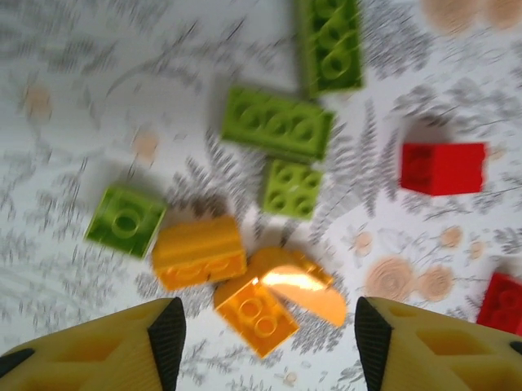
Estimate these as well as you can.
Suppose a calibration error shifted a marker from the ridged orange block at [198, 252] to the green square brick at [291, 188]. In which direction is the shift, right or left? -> Right
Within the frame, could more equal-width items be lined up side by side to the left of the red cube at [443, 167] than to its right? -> Yes
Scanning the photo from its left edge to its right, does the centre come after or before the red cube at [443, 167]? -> Before
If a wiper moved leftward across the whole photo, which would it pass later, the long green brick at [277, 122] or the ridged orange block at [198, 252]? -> The ridged orange block
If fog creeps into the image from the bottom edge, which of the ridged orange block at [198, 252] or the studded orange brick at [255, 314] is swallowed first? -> The studded orange brick
